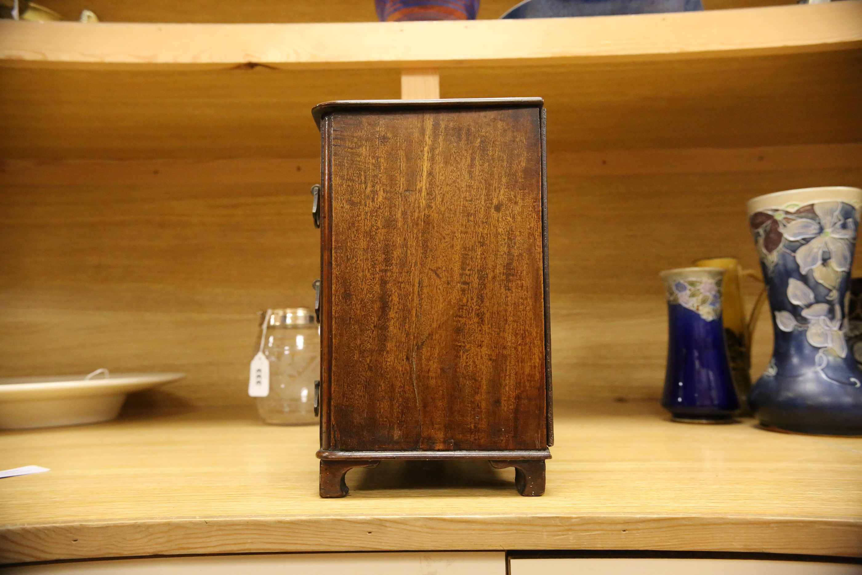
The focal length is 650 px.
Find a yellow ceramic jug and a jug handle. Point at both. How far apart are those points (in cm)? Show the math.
Yellow ceramic jug: at (738, 323), depth ≈ 77.6 cm
Jug handle: at (754, 308), depth ≈ 77.3 cm
Gap in the image plane ≈ 2.6 cm
Depth gap = 77.6 - 77.3 = 0.3 cm
Total distance = sqrt(gap in the image plane^2 + depth gap^2) = sqrt(2.6^2 + 0.3^2) = 2.6 cm
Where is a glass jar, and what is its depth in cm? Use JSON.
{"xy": [290, 366], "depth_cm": 75.1}
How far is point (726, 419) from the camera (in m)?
0.709
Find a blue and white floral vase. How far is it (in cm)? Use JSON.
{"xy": [696, 348], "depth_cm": 71.0}
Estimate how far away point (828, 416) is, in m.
0.610
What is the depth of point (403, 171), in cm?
47.2
